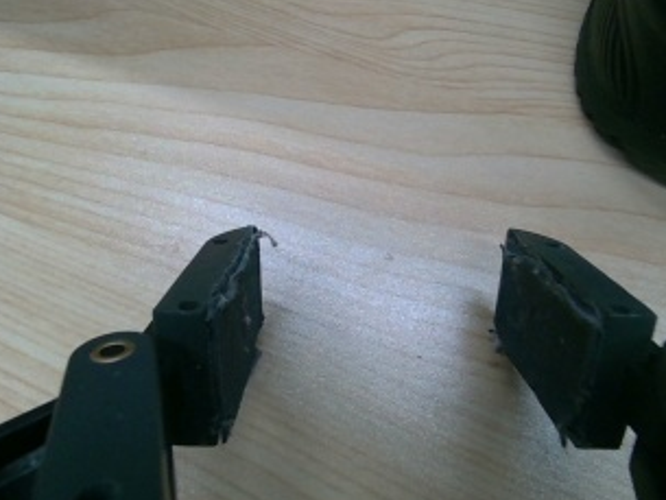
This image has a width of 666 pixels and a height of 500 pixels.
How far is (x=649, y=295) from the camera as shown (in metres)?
0.111

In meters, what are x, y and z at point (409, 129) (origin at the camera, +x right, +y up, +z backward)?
(0.022, 0.035, -0.137)

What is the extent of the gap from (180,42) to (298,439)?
0.129 meters

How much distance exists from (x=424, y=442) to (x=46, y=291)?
0.093 m

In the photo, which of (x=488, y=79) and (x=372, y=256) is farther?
(x=488, y=79)

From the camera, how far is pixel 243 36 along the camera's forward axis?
0.157m

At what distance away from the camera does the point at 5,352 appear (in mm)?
106

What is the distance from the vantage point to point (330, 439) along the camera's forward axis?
0.096 m

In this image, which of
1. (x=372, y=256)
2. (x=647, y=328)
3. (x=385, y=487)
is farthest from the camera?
(x=372, y=256)

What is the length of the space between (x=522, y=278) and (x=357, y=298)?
0.041 metres

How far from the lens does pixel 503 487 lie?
92 mm

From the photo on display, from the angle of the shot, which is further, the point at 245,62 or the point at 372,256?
the point at 245,62

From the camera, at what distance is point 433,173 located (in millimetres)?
129

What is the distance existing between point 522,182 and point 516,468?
7.2 centimetres

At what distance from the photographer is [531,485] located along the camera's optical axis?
9.2 cm

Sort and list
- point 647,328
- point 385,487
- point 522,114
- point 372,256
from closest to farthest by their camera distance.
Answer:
1. point 647,328
2. point 385,487
3. point 372,256
4. point 522,114

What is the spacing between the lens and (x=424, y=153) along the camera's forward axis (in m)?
0.132

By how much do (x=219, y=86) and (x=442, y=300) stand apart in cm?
9.3

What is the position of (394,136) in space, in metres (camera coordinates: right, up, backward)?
(0.018, 0.032, -0.135)

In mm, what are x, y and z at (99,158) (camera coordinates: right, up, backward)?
(-65, 25, -132)

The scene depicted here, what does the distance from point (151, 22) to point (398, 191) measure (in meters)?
0.106

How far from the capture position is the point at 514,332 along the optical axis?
8.5cm

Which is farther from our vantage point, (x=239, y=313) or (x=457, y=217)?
(x=457, y=217)
